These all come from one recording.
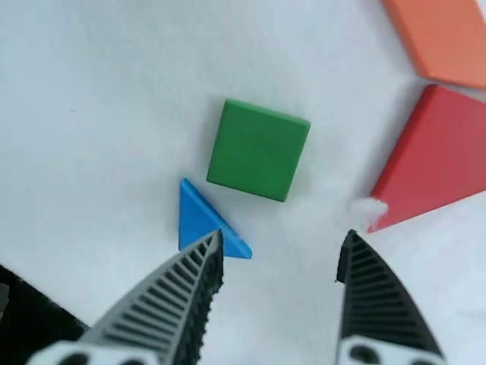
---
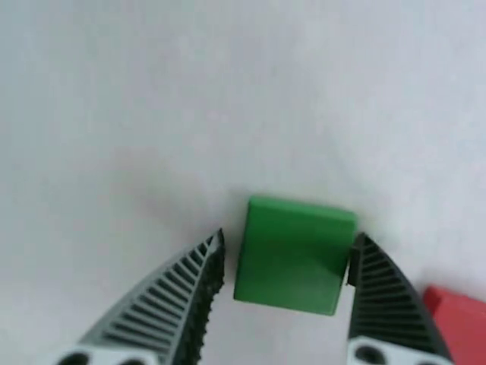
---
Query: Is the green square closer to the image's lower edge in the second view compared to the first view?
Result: Yes.
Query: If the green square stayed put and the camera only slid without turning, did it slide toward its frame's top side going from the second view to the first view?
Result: No.
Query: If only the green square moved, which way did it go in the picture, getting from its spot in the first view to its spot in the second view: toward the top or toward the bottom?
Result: Toward the bottom.
